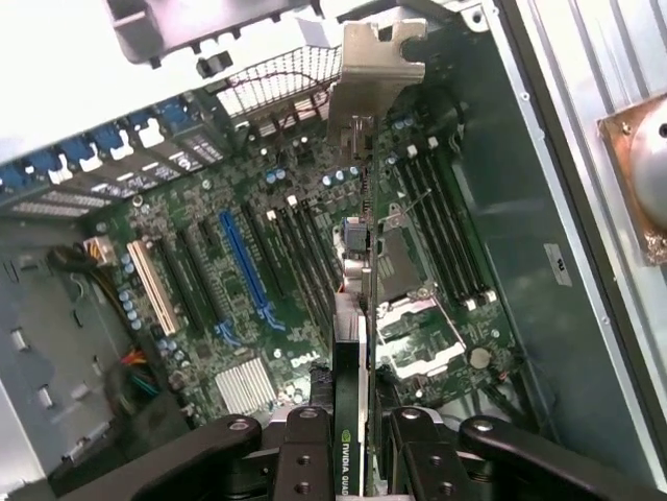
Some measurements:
the spot at pixel (x=385, y=198) or the spot at pixel (x=534, y=306) nearer camera: spot at pixel (x=534, y=306)
the spot at pixel (x=96, y=70) observed depth (inches): 14.7
direct distance the spot at pixel (x=262, y=196)–the spot at pixel (x=534, y=306) (inches): 9.7
the spot at pixel (x=660, y=111) depth from viewpoint (inches): 15.6
distance camera to the spot at pixel (x=250, y=163) (inches): 14.5
the spot at pixel (x=262, y=196) depth from viewpoint (inches): 14.5
measured depth of the spot at pixel (x=404, y=358) (inches): 15.0
